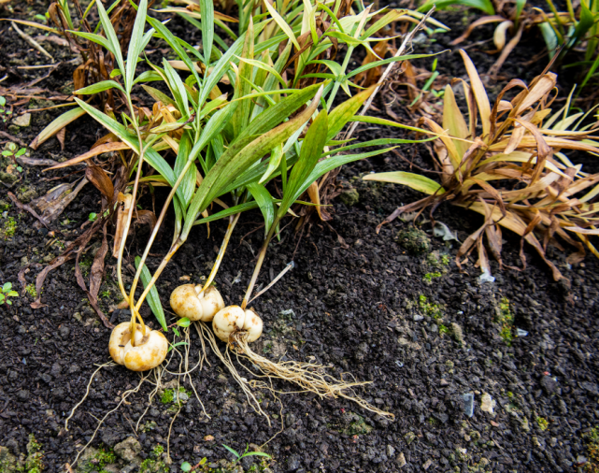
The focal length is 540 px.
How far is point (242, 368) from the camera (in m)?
0.420
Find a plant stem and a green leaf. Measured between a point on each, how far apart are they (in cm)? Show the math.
Plant stem: at (128, 224), depth ~ 39.6 cm
Green leaf: at (252, 148), depth ~ 38.2 cm
Difference in the image plane ~ 10.8 cm
Depth difference = 39.6 - 38.2 = 1.4 cm
Straight-line distance = sqrt(difference in the image plane**2 + depth difference**2) = sqrt(10.8**2 + 1.4**2) = 10.9 cm
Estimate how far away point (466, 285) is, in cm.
47.9
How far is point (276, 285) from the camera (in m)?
0.464
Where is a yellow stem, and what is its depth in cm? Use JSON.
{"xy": [221, 251], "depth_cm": 42.7}
